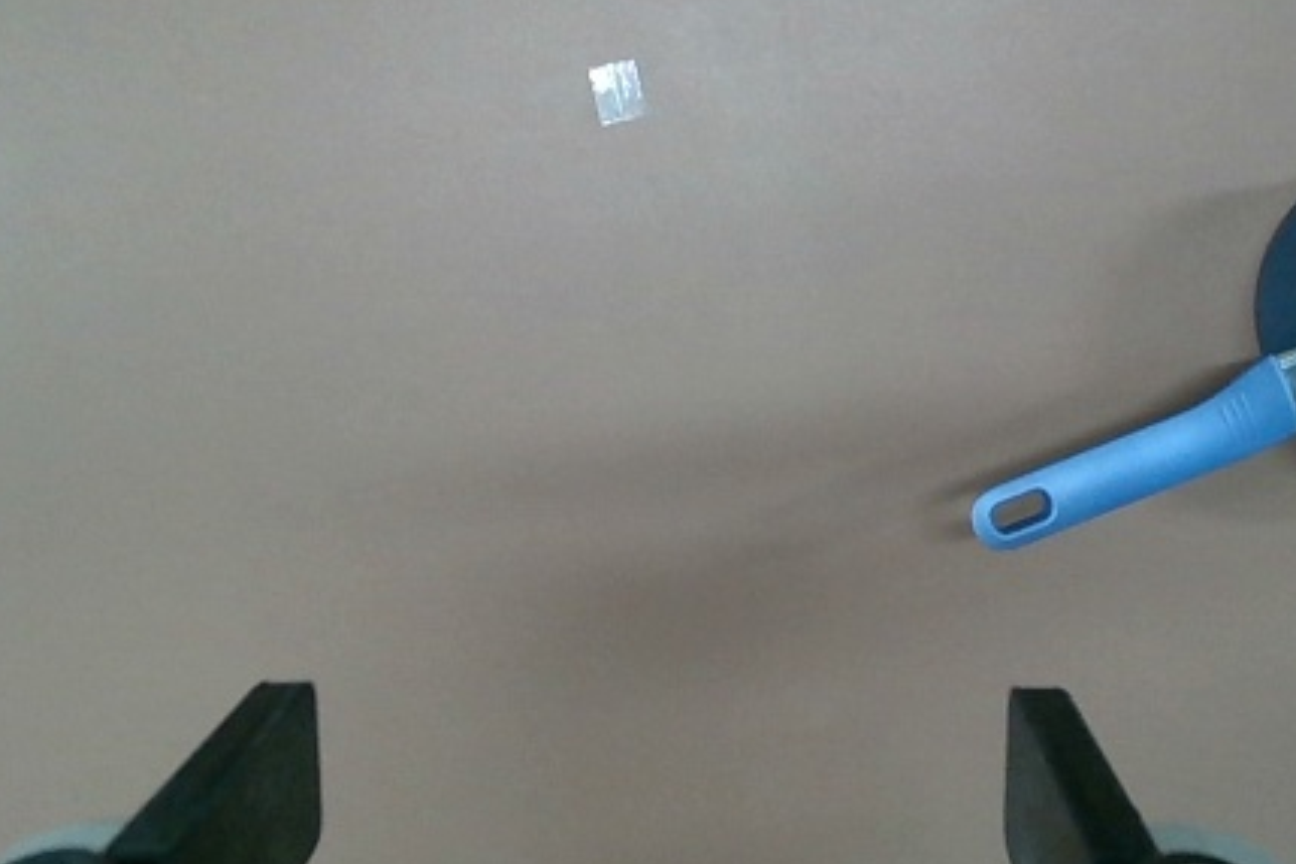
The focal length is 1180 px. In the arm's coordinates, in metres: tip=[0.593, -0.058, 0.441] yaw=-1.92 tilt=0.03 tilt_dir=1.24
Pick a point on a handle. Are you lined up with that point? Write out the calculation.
Handle: pixel (1258, 412)
Spot straight below the gripper: (744, 309)
Gap right in the image ≈ 0.233 m
Gap up in the image ≈ -0.039 m
Image right, in the arm's axes = (cos(yaw), sin(yaw)) = (cos(-1.92), sin(-1.92)) = (-0.342, -0.940)
Image up, in the arm's axes = (-sin(yaw), cos(yaw)) = (0.940, -0.342)
Move = gap right × image right + gap up × image up = 0.233 × (-0.342, -0.940) + (-0.039) × (0.940, -0.342) = (-0.116, -0.206) m
Target = tip + move = (0.593, -0.058) + (-0.116, -0.206) = (0.477, -0.264) m
Distance to move = √((-0.116)² + (-0.206)²) = 0.236 m
Lined up (within 0.02 m)? 0.236 ≥ 0.02, so no
